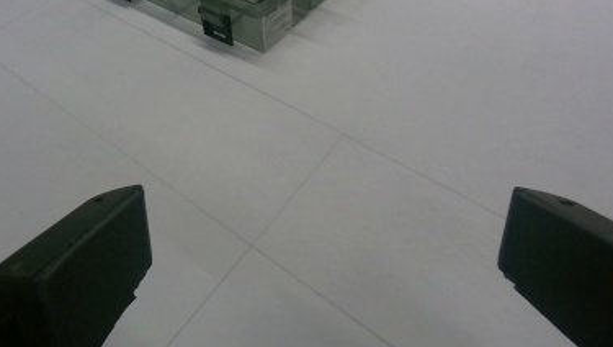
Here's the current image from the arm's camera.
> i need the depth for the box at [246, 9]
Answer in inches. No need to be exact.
Approximately 9 in.
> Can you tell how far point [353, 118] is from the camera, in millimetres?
Roughly 237 mm from the viewpoint.
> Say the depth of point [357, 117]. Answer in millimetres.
It's about 238 mm away.
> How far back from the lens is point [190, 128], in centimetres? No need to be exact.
23 cm or so.
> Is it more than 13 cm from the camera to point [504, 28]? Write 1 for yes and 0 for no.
1
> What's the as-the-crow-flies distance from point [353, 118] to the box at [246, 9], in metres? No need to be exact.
Around 0.10 m.
